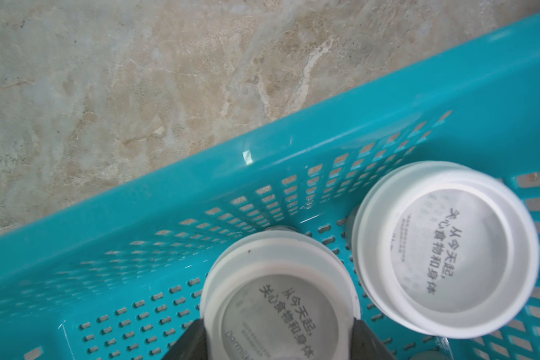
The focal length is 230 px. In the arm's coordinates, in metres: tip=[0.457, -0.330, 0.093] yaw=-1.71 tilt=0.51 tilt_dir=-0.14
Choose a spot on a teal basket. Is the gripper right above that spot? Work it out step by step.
Teal basket: at (494, 95)
Spot straight below the gripper: (282, 326)
Offset right in the picture ≈ 0.070 m
Offset up in the picture ≈ 0.082 m
Picture right, in the arm's axes = (cos(yaw), sin(yaw)) = (cos(-1.71), sin(-1.71)) = (-0.139, -0.990)
Picture up, in the arm's axes = (-sin(yaw), cos(yaw)) = (0.990, -0.139)
Move = offset right * picture right + offset up * picture up = 0.070 * (-0.139, -0.990) + 0.082 * (0.990, -0.139) = (0.071, -0.081) m
Target = tip + move = (0.457, -0.330) + (0.071, -0.081) = (0.528, -0.411) m
Length of the move = sqrt(0.071^2 + (-0.081)^2) = 0.108 m
Lined up (within 0.02 m)? 0.108 >= 0.02, so no
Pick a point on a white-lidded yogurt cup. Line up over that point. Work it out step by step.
White-lidded yogurt cup: at (444, 237)
Spot straight below the gripper: (282, 326)
Offset right in the picture ≈ 0.065 m
Offset up in the picture ≈ 0.035 m
Picture right, in the arm's axes = (cos(yaw), sin(yaw)) = (cos(-1.71), sin(-1.71)) = (-0.139, -0.990)
Picture up, in the arm's axes = (-sin(yaw), cos(yaw)) = (0.990, -0.139)
Move = offset right * picture right + offset up * picture up = 0.065 * (-0.139, -0.990) + 0.035 * (0.990, -0.139) = (0.026, -0.069) m
Target = tip + move = (0.457, -0.330) + (0.026, -0.069) = (0.483, -0.399) m
Length of the move = sqrt(0.026^2 + (-0.069)^2) = 0.074 m
Lined up before the move (within 0.02 m)? 0.074 >= 0.02, so no
